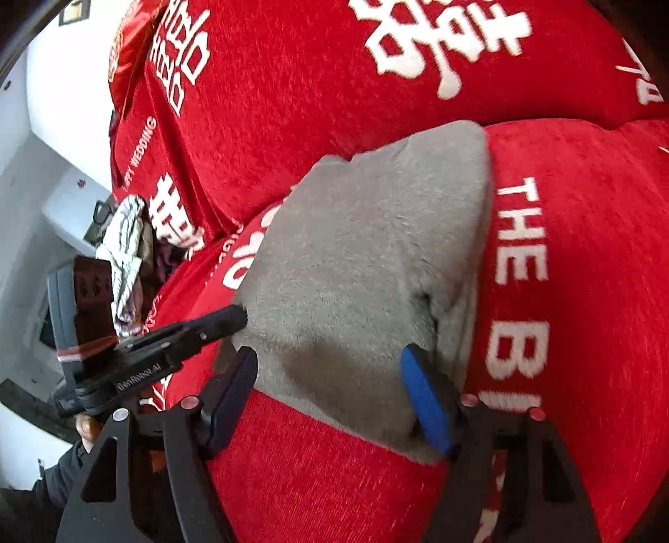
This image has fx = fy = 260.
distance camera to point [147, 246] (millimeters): 787
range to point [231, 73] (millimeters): 267
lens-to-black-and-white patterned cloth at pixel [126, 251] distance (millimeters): 741
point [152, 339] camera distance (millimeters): 193
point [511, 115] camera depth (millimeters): 187
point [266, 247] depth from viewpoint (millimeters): 245
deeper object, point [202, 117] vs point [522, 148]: point [202, 117]
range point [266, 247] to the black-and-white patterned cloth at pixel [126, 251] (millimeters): 860
